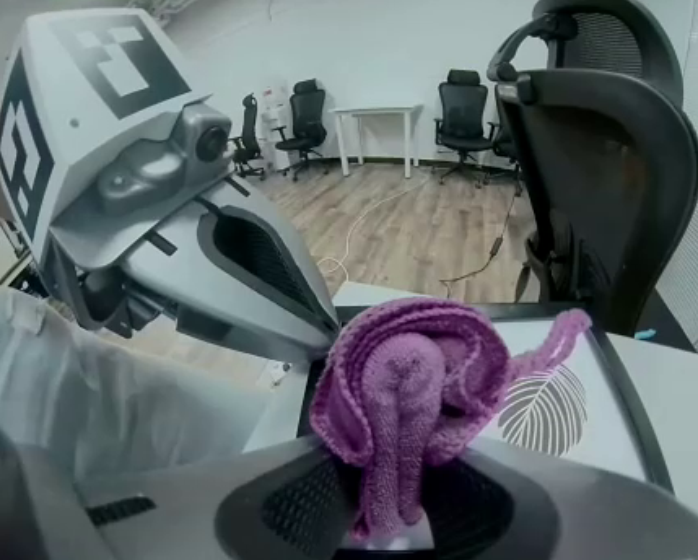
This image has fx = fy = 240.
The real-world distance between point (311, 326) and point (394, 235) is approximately 1.7 m.
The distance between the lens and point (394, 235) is 1.7 m.
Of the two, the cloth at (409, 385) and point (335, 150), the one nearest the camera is the cloth at (409, 385).
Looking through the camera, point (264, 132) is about 3.3 m away.
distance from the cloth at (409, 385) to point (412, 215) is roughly 2.0 m
